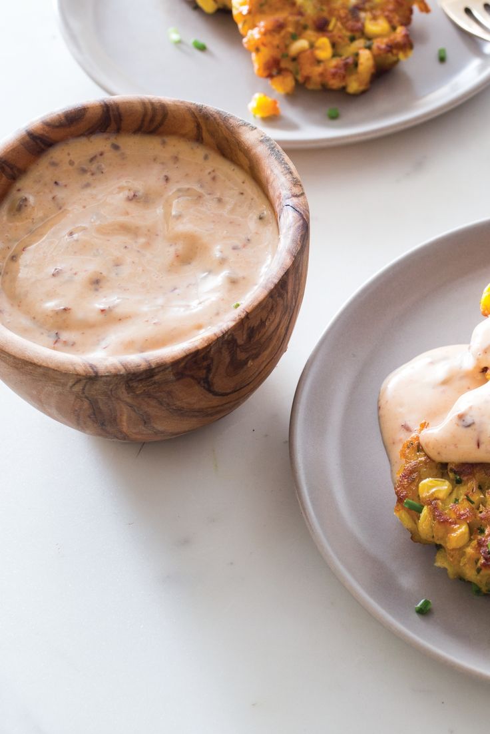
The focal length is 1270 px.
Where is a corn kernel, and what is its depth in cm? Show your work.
Position in the image: (361, 72)
Endpoints: (353, 93), (369, 50)
Apparent size = √((369 − 353)² + (93 − 50)²) = 46 px
True size ≈ 1.3 cm
Distance from the camera = focal length × true size ÷ apparent size = 1270 × 1.3 ÷ 46 = 35.9 cm
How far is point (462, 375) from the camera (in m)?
0.30
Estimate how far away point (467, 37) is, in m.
0.37
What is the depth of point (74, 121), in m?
0.30
